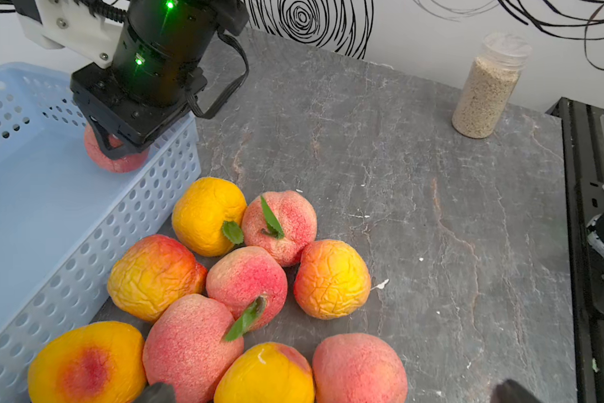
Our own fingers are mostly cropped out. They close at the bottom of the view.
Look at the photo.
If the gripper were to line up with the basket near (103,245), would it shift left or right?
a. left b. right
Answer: a
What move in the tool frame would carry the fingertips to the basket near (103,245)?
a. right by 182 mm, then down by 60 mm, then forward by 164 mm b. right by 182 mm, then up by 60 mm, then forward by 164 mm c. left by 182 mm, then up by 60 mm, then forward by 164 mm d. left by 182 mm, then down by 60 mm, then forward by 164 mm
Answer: d
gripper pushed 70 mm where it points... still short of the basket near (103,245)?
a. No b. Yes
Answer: b
